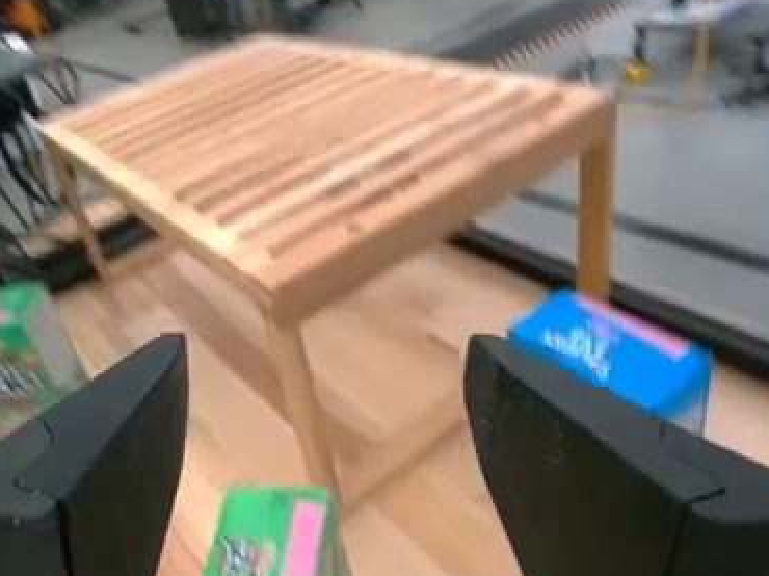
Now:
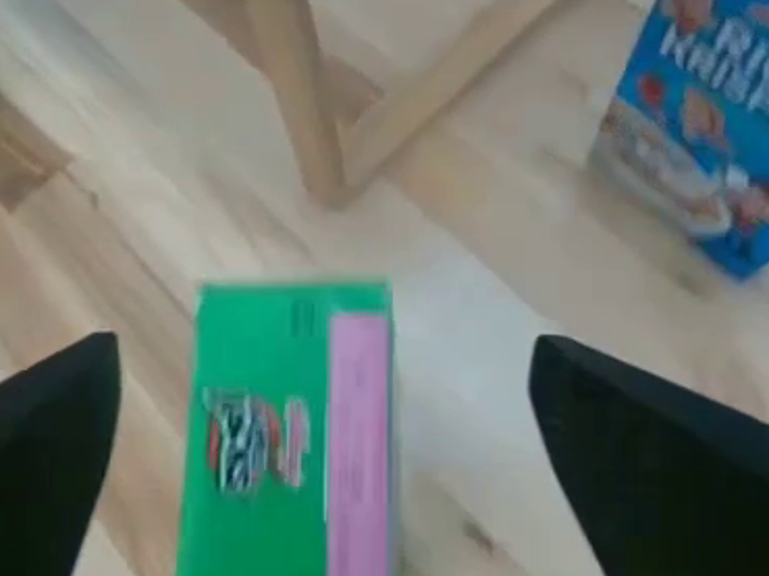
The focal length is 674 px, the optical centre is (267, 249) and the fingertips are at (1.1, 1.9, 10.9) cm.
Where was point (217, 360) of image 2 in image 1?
[229, 521]
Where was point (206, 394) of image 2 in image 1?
[221, 539]
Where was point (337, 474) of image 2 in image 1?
out of view
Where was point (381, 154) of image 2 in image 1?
[367, 484]
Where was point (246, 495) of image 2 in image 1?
out of view
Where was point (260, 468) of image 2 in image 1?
[245, 574]
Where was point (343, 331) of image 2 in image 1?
[301, 508]
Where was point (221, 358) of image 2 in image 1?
[231, 520]
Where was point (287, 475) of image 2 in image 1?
out of view
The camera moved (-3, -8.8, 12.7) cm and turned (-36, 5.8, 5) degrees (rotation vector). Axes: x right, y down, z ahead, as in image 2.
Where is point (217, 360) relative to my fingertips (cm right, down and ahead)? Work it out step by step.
Match in image 1: (229, 521)
Lens distortion: small
Corrected for the turn = (229, 521) rotated by (36, -5.8, -5) degrees = (166, 87)
Disparity in y = 87 - 360 = -273 px
Pixels from centre = 87 - 249 = -162 px
Depth = (focal length * move down - pixels from centre * move ahead) / disparity = (674 * (-8.8) - (-162) * 12.7) / (-273) = (-5931.2 - (-2057.4)) / (-273) = -3873.8 / (-273) = 14.2 cm
Right of the camera = (x - centre x) * depth / focal length = (217 - 267) * 14.2 / 674 = -1.1 cm
Down from the camera = (y - centre y) * depth / focal length = (360 - 249) * 14.2 / 674 = 2.3 cm
From the fingertips = (right, down, depth) - fingertips = (-1.1, 2.3, 14.2) - (1.1, 1.9, 10.9) = (-2.2, 0.4, 3.3) cm
Between the fingers? no
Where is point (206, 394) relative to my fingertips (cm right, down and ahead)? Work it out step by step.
Match in image 1: (221, 539)
Lens distortion: small
Corrected for the turn = (221, 539) rotated by (36, -5.8, -5) degrees = (160, 104)
Disparity in y = 104 - 394 = -290 px
Pixels from centre = 104 - 249 = -145 px
Depth = (focal length * move down - pixels from centre * move ahead) / disparity = (674 * (-8.8) - (-145) * 12.7) / (-290) = (-5931.2 - (-1841.5)) / (-290) = -4089.7 / (-290) = 14.1 cm
Right of the camera = (x - centre x) * depth / focal length = (206 - 267) * 14.1 / 674 = -1.3 cm
Down from the camera = (y - centre y) * depth / focal length = (394 - 249) * 14.1 / 674 = 3.0 cm
From the fingertips = (right, down, depth) - fingertips = (-1.3, 3.0, 14.1) - (1.1, 1.9, 10.9) = (-2.4, 1.1, 3.2) cm
Between the fingers? no
